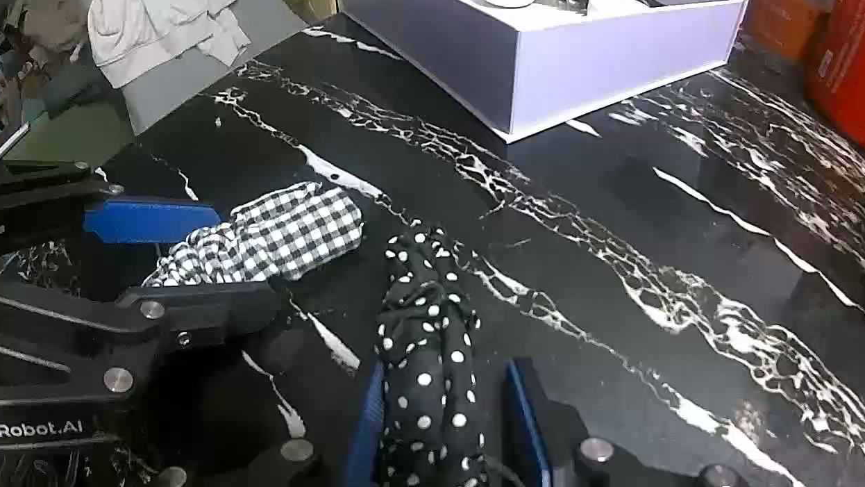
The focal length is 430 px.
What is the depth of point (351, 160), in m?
0.20
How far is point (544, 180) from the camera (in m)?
0.18
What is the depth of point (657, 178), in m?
0.18
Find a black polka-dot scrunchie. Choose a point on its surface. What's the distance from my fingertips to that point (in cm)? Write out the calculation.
Where the fingertips would meet: pixel (447, 374), depth ≈ 12.9 cm
Black polka-dot scrunchie: pixel (430, 449), depth ≈ 9.3 cm
Forward = object depth - fingertip depth = 9.3 - 12.9 = -3.6 cm
Right of the fingertips ≈ -0.4 cm
Down from the fingertips ≈ 0.9 cm
Distance = √(forward² + right² + down²) = √((-3.6)² + (-0.4)² + 0.9²) = 3.7 cm
